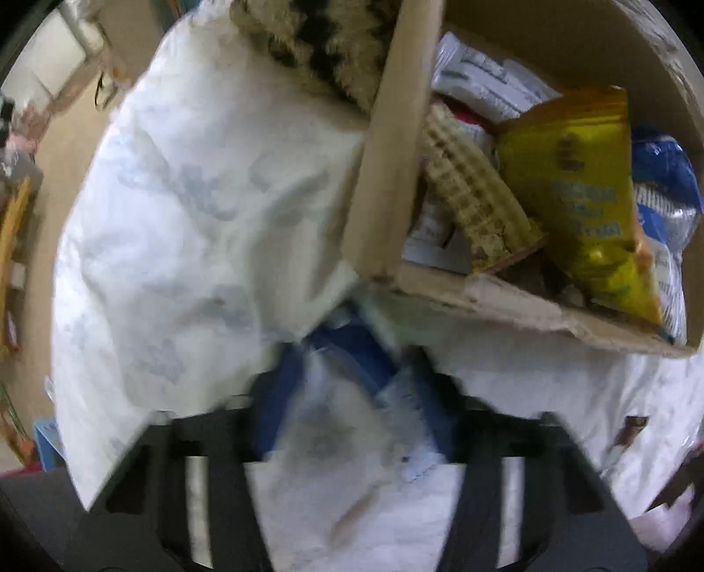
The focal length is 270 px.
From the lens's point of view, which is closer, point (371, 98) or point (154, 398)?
point (154, 398)

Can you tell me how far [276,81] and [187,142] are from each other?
0.232 feet

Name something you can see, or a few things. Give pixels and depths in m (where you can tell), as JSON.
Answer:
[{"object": "wafer pack", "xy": [471, 198], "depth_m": 0.098}, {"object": "floor", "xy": [53, 145]}, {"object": "yellow bag", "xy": [585, 198]}, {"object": "blue-and-white packet", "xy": [352, 352], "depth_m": 0.112}]

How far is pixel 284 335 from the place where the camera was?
112 millimetres

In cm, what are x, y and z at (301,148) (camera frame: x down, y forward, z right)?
(-7.1, 13.0, -2.8)

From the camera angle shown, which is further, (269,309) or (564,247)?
(269,309)

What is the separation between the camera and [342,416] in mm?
110

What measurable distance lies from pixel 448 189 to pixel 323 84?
100 millimetres

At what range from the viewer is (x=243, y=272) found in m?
0.115

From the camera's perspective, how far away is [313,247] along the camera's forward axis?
0.391 ft

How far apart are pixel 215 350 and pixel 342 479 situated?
0.086 meters

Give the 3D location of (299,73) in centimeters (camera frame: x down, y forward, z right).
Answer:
(-13.3, 13.3, -3.5)

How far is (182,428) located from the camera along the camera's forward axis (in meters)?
0.061

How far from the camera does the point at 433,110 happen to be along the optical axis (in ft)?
0.346

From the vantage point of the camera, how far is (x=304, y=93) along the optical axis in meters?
0.137

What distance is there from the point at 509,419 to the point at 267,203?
0.131 metres

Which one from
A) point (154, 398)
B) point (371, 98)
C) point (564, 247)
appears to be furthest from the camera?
point (371, 98)

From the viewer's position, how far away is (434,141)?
0.103m
